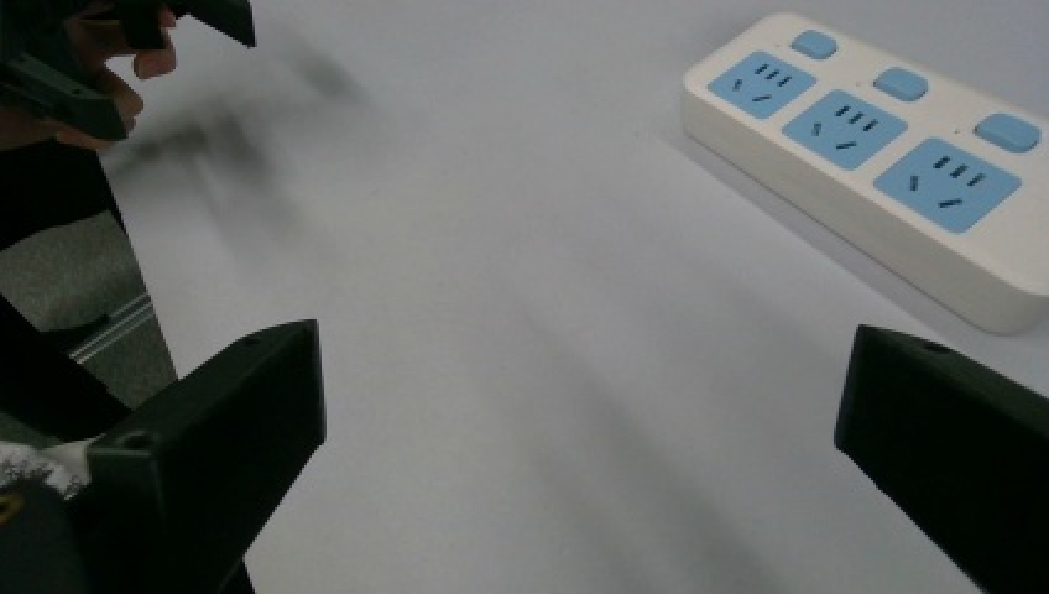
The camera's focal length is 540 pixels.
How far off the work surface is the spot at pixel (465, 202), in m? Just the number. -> 0.000
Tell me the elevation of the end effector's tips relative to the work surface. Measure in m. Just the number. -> 0.104
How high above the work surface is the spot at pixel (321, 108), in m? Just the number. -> 0.000
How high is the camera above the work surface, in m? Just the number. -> 0.203
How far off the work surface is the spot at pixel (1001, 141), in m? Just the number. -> 0.028
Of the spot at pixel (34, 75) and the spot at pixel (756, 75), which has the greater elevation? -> spot at pixel (34, 75)
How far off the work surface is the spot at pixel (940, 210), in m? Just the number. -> 0.028
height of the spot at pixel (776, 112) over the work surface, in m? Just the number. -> 0.028
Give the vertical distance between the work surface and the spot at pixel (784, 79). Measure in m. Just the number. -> 0.029
